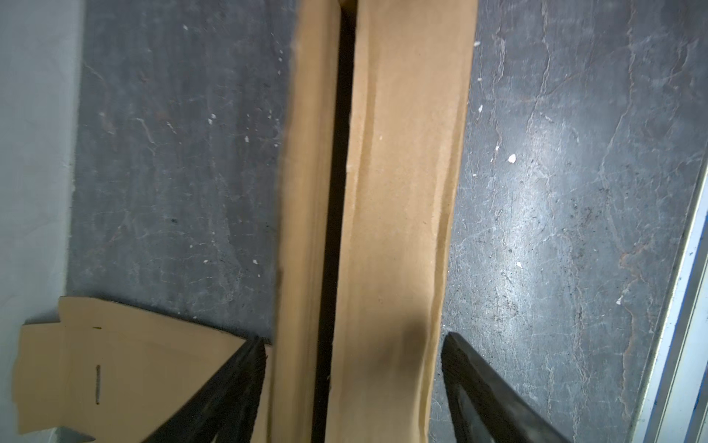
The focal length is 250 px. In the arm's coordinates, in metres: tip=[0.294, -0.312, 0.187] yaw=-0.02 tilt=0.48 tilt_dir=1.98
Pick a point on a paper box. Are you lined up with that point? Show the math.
Paper box: at (398, 230)
Spot straight below the gripper: (358, 332)
Error right in the image ~ 0.017 m
Error up in the image ~ 0.042 m
Image right, in the arm's axes = (cos(yaw), sin(yaw)) = (cos(-0.02), sin(-0.02)) = (1.000, -0.020)
Image up, in the arm's axes = (-sin(yaw), cos(yaw)) = (0.020, 1.000)
Move = error right * image right + error up * image up = 0.017 * (1.000, -0.020) + 0.042 * (0.020, 1.000) = (0.018, 0.042) m
Target = tip + move = (0.294, -0.312) + (0.018, 0.042) = (0.312, -0.270) m
Length of the move = sqrt(0.018**2 + 0.042**2) = 0.046 m
Lined up (within 0.02 m)? 0.046 >= 0.02, so no
